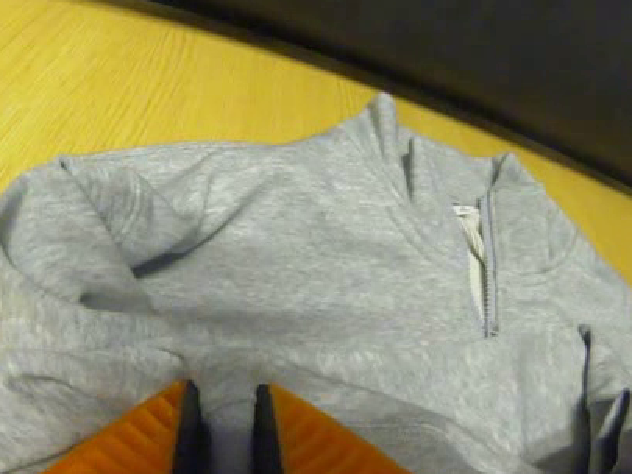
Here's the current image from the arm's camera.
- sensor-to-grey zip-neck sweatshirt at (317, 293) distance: 8.0 inches
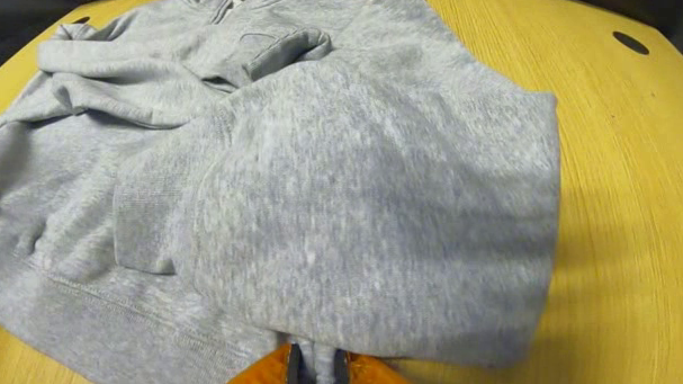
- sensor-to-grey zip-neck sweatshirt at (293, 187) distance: 5.7 inches
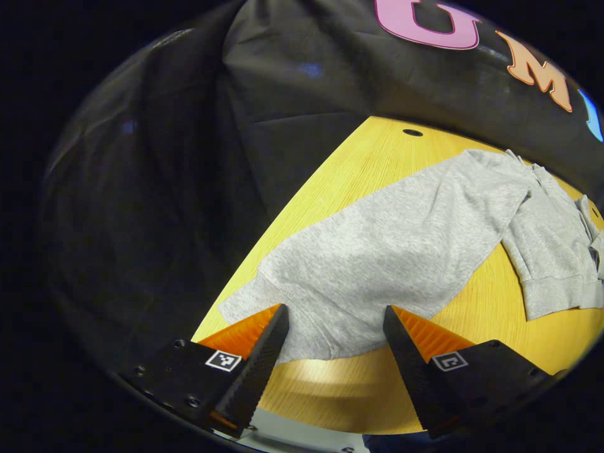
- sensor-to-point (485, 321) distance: 4.3 inches
